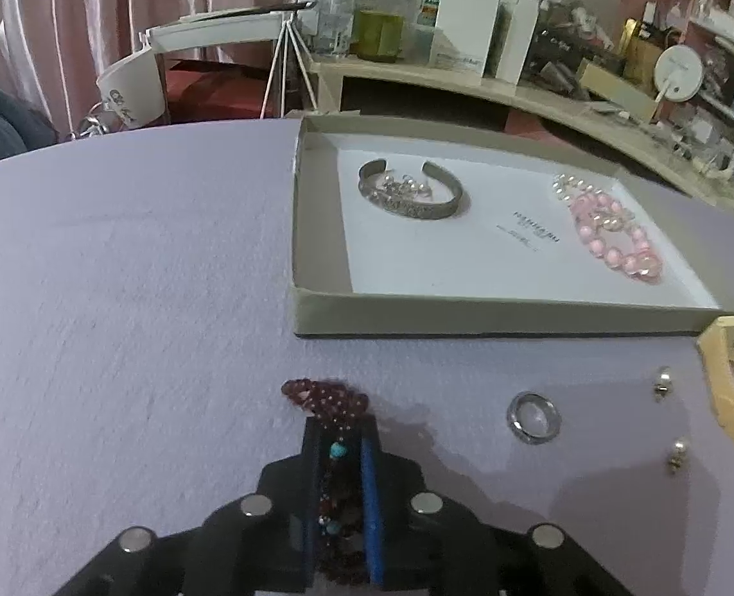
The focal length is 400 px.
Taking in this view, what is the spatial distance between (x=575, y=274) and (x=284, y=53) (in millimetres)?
517

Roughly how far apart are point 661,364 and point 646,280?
0.08 metres

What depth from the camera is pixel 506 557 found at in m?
0.06

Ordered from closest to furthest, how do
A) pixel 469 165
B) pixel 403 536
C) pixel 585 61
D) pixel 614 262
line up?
pixel 403 536 → pixel 614 262 → pixel 469 165 → pixel 585 61

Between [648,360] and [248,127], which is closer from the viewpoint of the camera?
[648,360]

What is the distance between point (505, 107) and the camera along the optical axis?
71.9cm

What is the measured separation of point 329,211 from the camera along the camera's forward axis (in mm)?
222

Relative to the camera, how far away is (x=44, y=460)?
0.334ft

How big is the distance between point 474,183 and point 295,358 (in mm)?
194

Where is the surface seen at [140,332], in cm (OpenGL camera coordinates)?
(-9.8, -1.3, -15.1)

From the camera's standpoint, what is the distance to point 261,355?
15.1 centimetres

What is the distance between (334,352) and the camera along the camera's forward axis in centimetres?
15.6

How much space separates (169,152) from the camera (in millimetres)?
273

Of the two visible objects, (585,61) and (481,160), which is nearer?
(481,160)

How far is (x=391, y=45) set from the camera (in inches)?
22.94

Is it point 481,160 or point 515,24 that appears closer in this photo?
point 481,160

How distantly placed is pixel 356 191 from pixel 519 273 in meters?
0.11

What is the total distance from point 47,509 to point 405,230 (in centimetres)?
21.8

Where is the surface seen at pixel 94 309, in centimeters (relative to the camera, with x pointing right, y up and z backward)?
(-12.9, -0.3, -15.6)

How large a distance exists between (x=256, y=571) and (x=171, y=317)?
0.420 feet

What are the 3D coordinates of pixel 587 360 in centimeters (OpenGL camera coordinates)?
(10.9, -2.8, -17.0)

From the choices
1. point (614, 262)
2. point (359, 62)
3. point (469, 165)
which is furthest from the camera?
point (359, 62)

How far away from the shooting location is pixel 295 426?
13.1 cm
